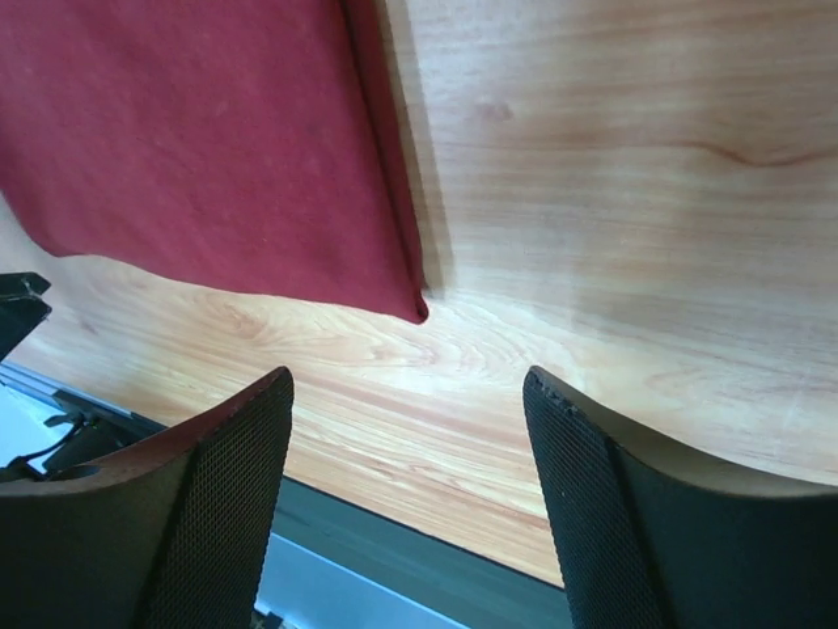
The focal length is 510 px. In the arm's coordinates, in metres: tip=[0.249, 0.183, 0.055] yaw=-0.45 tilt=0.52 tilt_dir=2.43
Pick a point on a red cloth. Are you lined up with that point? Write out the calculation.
Red cloth: at (207, 143)
Where the gripper would land: (465, 304)
Error right in the image ≈ -0.083 m
Error up in the image ≈ 0.049 m
Image right, in the arm's axes = (cos(yaw), sin(yaw)) = (cos(-0.45), sin(-0.45)) = (0.900, -0.435)
Image up, in the arm's axes = (-sin(yaw), cos(yaw)) = (0.435, 0.900)
Move = error right * image right + error up * image up = -0.083 * (0.900, -0.435) + 0.049 * (0.435, 0.900) = (-0.053, 0.080) m
Goal = tip + move = (0.249, 0.183) + (-0.053, 0.080) = (0.196, 0.263) m
Distance to move = sqrt((-0.053)^2 + 0.080^2) = 0.096 m
Lined up (within 0.02 m)? 0.096 >= 0.02, so no
